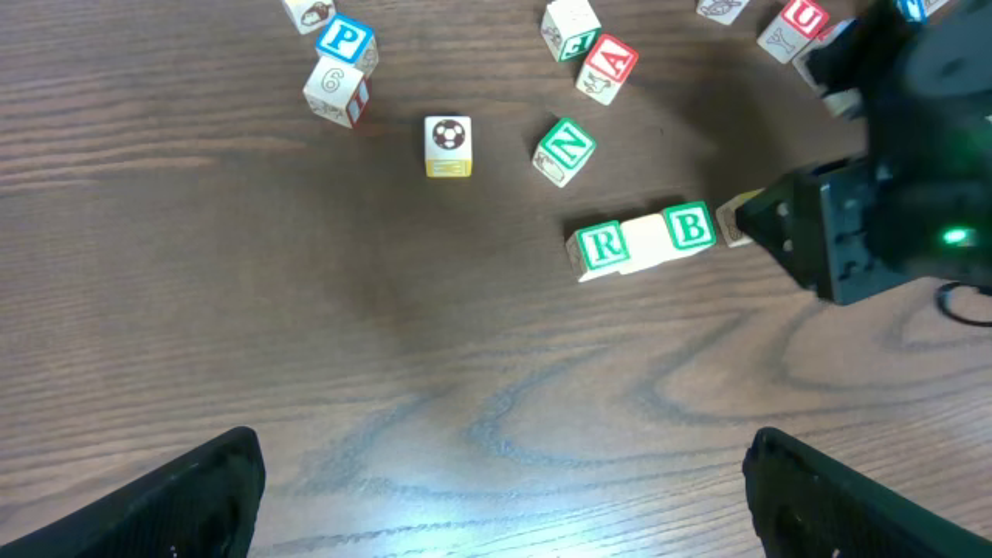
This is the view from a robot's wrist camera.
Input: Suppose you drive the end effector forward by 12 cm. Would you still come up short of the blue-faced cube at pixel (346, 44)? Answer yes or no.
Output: Yes.
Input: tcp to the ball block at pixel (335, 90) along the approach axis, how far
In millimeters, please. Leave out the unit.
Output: 273
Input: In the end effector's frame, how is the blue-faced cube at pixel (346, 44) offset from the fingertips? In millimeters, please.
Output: left 101, then up 66, then forward 293
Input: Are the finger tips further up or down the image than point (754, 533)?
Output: Up.
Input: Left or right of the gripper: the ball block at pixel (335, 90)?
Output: left
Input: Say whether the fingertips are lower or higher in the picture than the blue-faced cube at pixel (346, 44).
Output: Lower.
